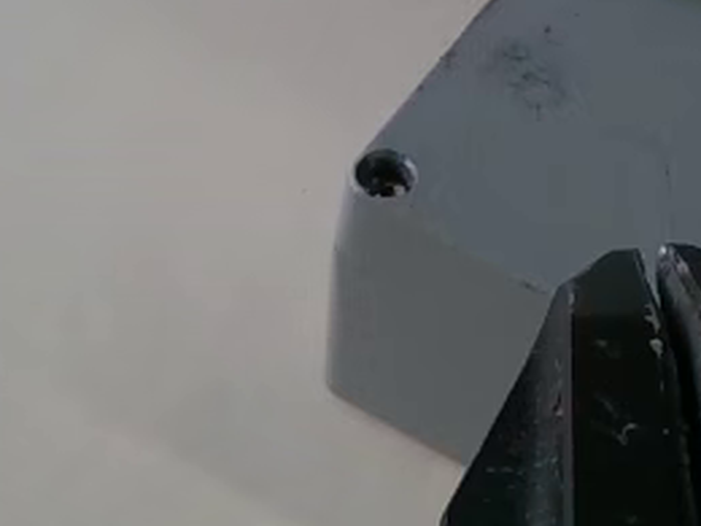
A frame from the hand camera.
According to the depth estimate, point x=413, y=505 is 18 cm from the camera.
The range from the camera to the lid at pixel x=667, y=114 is 14 cm.
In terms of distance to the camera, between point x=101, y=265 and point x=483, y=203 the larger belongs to point x=101, y=265.
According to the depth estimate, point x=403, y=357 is 16 cm from the camera.
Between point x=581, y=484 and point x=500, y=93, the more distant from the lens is point x=500, y=93.
